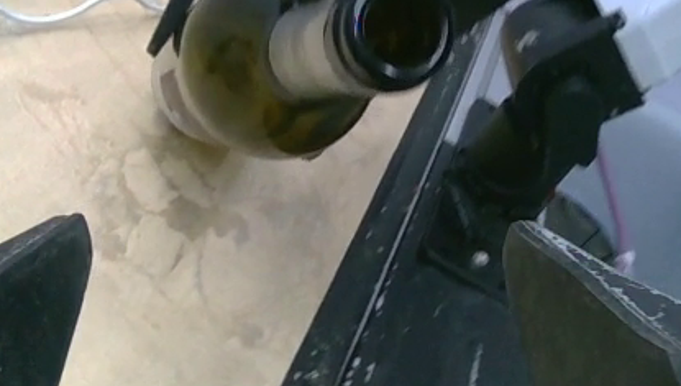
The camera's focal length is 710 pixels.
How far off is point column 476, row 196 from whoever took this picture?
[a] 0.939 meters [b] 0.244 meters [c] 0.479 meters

c

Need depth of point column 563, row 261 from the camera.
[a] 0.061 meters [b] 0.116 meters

b

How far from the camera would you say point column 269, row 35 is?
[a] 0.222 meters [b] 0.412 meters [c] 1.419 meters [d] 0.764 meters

a

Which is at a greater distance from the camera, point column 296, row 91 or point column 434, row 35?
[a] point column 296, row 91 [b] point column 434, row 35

a

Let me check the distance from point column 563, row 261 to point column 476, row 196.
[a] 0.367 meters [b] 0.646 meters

a

